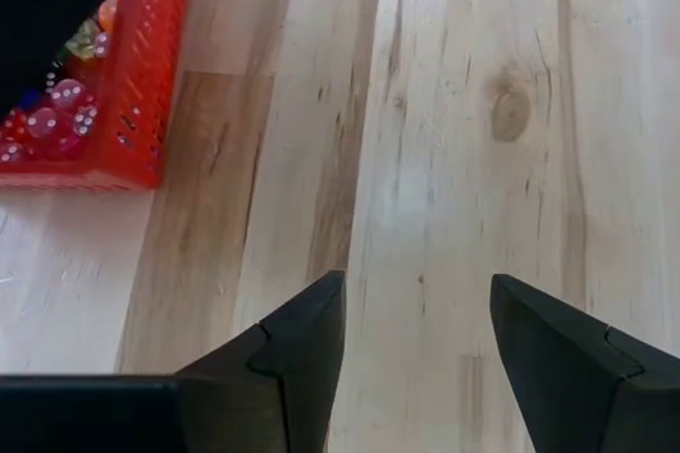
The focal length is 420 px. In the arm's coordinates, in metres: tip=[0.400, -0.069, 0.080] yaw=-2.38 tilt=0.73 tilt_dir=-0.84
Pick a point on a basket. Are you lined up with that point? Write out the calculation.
Basket: pixel (122, 108)
Going straight down, the gripper lands at: (403, 330)
Gap right in the picture: about -0.107 m
Gap up in the picture: about 0.076 m
Picture right, in the arm's axes = (cos(yaw), sin(yaw)) = (cos(-2.38), sin(-2.38)) = (-0.724, -0.690)
Picture up, in the arm's axes = (-sin(yaw), cos(yaw)) = (0.690, -0.724)
Move = gap right * picture right + gap up * picture up = -0.107 * (-0.724, -0.690) + 0.076 * (0.690, -0.724) = (0.130, 0.019) m
Goal = tip + move = (0.400, -0.069) + (0.130, 0.019) = (0.530, -0.050) m
Distance to move = sqrt(0.130^2 + 0.019^2) = 0.131 m
Lined up (within 0.02 m)? 0.131 >= 0.02, so no
